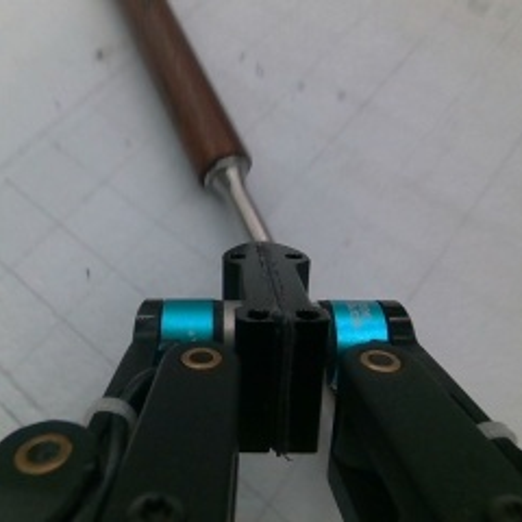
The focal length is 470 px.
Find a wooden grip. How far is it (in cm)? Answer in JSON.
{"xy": [203, 125], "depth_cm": 14.2}
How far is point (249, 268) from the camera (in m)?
0.088
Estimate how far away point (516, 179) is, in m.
0.147
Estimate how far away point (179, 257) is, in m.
0.137
